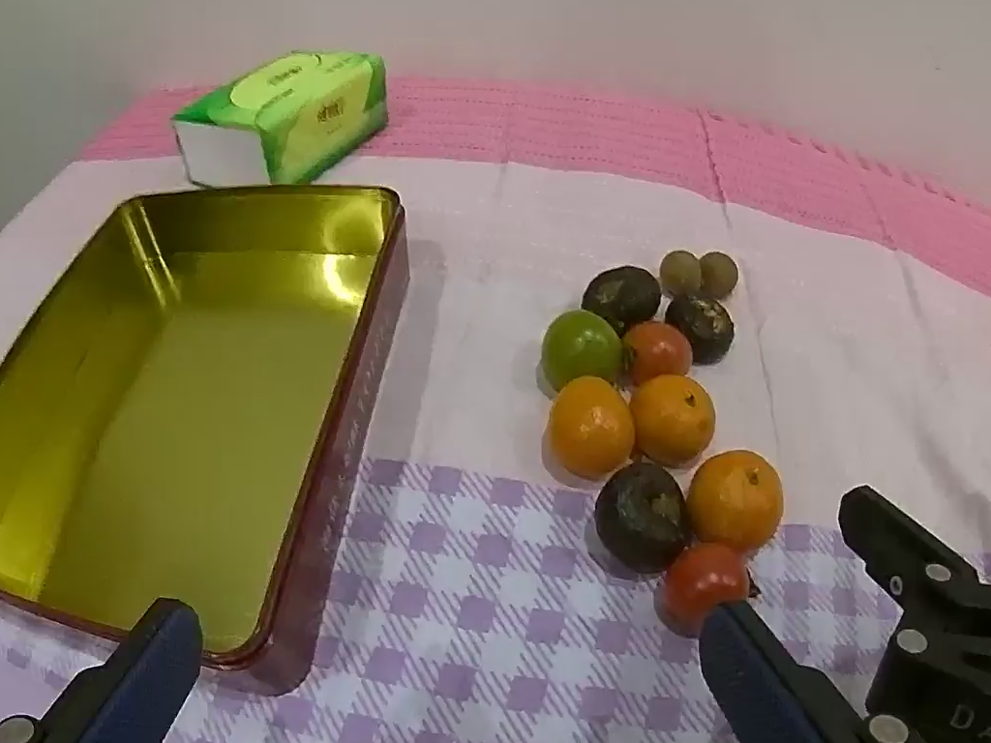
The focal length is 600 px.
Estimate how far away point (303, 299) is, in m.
0.310
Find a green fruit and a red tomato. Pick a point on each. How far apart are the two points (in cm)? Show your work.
Green fruit: at (580, 343), depth ≈ 25.1 cm
Red tomato: at (708, 575), depth ≈ 19.5 cm
Gap across the image ≈ 9.6 cm
Depth gap = 25.1 - 19.5 = 5.6 cm
Total distance = √(gap across the image² + depth gap²) = √(9.6² + 5.6²) = 11.1 cm
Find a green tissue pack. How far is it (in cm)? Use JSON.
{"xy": [300, 111], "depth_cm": 34.0}
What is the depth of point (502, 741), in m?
0.187
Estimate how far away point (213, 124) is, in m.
0.336
